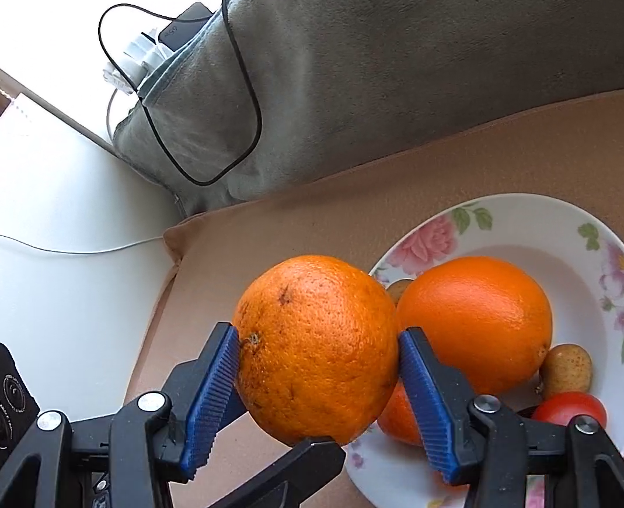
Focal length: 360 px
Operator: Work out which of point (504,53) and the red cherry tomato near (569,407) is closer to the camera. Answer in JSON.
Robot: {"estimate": "red cherry tomato near (569,407)"}
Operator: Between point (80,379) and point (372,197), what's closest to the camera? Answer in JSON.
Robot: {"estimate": "point (372,197)"}
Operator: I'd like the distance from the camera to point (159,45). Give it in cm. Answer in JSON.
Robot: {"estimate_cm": 31.3}
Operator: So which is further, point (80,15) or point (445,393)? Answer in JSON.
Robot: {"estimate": "point (80,15)"}
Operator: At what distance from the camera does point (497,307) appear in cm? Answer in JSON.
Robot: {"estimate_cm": 12.5}
